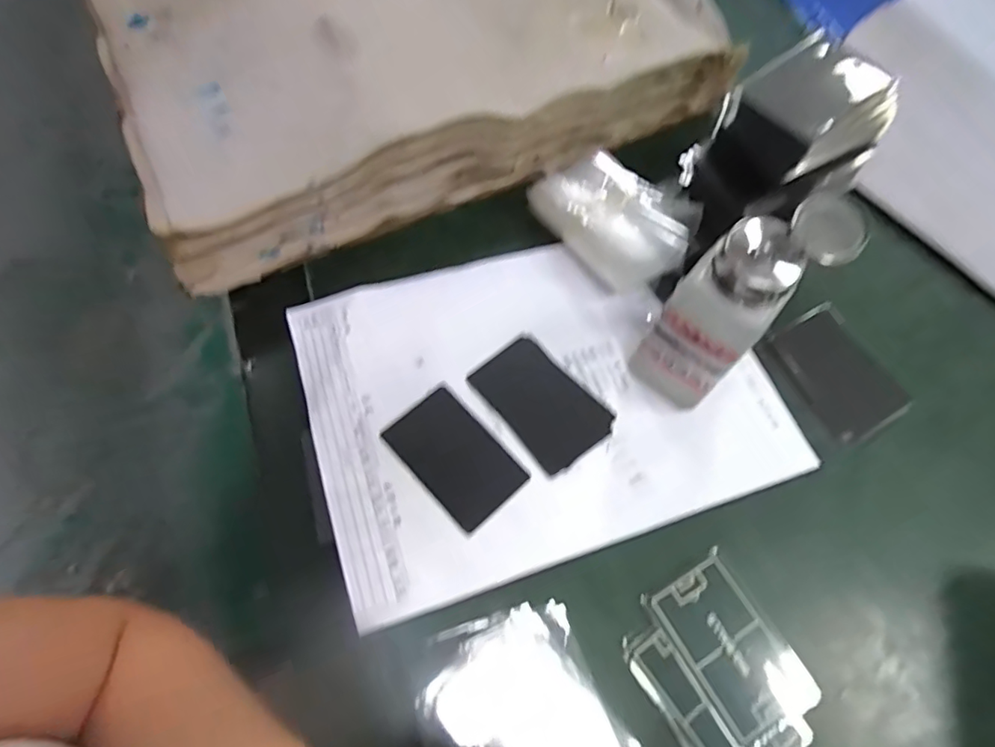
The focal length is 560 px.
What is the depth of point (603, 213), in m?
0.398
